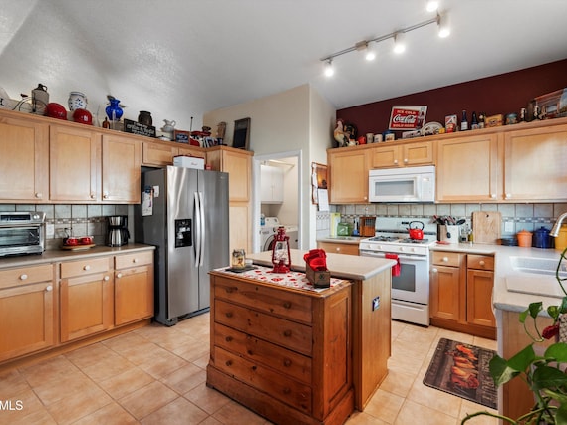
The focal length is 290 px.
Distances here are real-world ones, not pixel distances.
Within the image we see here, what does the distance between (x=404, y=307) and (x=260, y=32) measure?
3321mm

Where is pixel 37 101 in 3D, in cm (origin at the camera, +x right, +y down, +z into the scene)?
(-242, -109, 270)

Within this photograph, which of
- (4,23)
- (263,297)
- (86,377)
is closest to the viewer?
(263,297)

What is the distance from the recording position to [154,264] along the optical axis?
3.24 m

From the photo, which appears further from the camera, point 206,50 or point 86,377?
point 206,50

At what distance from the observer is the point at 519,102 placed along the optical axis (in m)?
3.35

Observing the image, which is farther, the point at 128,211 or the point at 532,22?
the point at 128,211

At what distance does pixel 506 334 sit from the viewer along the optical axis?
135 cm

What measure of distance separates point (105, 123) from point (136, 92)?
1189 millimetres

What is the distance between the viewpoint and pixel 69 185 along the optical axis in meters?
2.78

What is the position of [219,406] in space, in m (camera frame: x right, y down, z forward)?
(-0.43, 1.31, 1.92)

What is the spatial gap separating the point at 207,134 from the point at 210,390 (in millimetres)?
3362

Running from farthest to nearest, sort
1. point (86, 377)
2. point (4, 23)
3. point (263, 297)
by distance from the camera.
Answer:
point (4, 23) → point (86, 377) → point (263, 297)

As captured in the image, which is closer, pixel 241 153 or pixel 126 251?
pixel 126 251

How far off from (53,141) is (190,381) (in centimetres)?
252

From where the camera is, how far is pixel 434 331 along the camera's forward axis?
10.4 ft

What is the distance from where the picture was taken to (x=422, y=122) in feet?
12.8

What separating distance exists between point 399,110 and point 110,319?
4.36 m

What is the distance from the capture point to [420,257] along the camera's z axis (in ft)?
10.6

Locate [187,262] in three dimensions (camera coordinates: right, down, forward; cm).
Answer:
(-113, 58, 331)

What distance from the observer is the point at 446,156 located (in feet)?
11.4

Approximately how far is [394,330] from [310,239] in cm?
142

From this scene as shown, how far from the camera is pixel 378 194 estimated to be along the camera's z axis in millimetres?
3854
